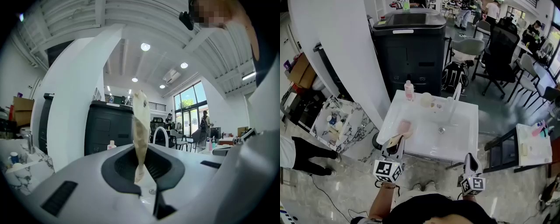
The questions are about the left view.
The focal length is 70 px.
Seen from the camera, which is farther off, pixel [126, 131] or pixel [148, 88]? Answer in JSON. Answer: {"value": "pixel [148, 88]"}
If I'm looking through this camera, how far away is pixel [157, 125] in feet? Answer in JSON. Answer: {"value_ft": 6.2}
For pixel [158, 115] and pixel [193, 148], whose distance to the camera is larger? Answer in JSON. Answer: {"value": "pixel [158, 115]"}
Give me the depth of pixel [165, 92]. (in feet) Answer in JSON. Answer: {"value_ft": 20.7}
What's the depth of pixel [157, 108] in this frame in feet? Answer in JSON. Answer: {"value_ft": 21.5}
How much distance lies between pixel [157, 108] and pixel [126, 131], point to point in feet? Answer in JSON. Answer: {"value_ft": 20.3}
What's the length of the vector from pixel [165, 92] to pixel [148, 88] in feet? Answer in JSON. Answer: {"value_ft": 5.8}
